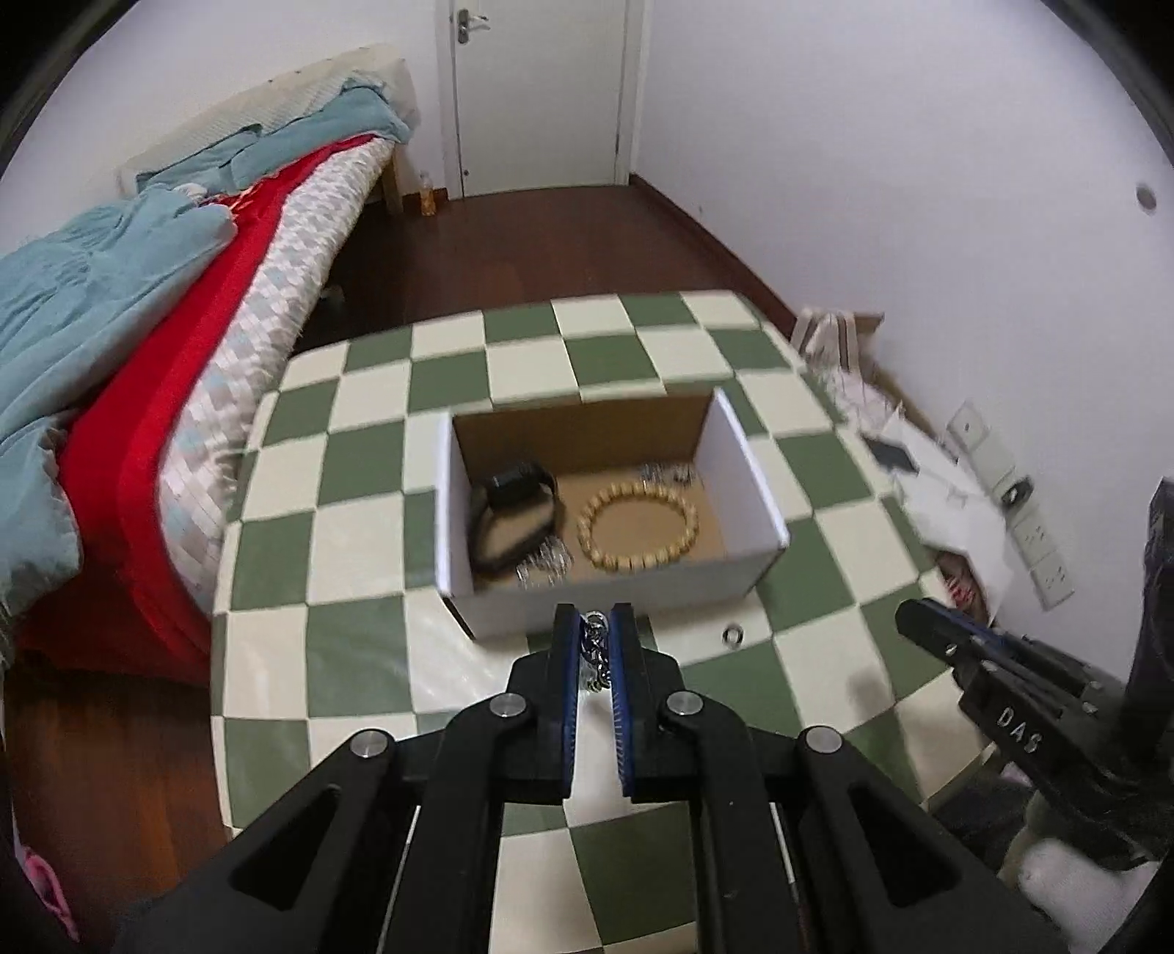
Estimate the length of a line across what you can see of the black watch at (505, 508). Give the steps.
Physical span: about 5.5 cm
Endpoints: (491, 477), (527, 555)
Span in pixels = sqrt((527 - 491)^2 + (555 - 477)^2) = 86 px
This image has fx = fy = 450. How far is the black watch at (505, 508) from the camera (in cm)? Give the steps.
Distance = focal length * physical span / span in pixels = 450 * 5.5 / 86 = 28.8 cm
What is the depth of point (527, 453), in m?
0.305
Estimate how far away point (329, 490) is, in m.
0.314
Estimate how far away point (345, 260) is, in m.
1.458
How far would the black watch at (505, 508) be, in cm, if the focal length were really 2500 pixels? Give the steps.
Distance = focal length * physical span / span in pixels = 2500 * 5.5 / 86 = 159.9 cm
